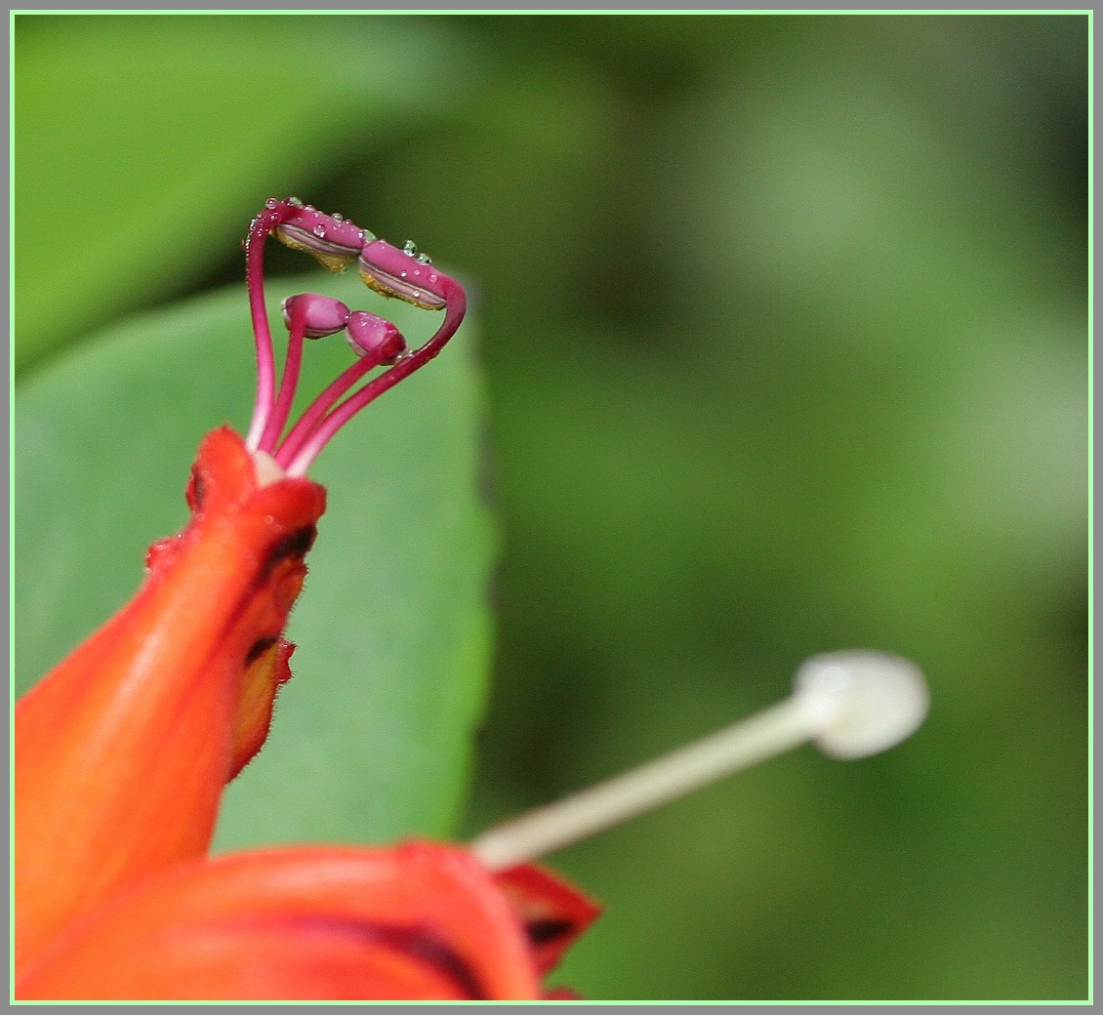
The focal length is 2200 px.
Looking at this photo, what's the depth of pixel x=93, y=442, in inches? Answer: 3.6 inches
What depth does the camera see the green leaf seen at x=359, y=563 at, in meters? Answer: 0.089 meters
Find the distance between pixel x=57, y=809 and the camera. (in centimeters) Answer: 6.0 centimeters
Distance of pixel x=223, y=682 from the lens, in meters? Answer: 0.062 meters
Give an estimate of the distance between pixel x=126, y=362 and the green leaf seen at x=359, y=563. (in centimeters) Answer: 1.3 centimeters
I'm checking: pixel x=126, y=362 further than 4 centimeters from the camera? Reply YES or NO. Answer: YES
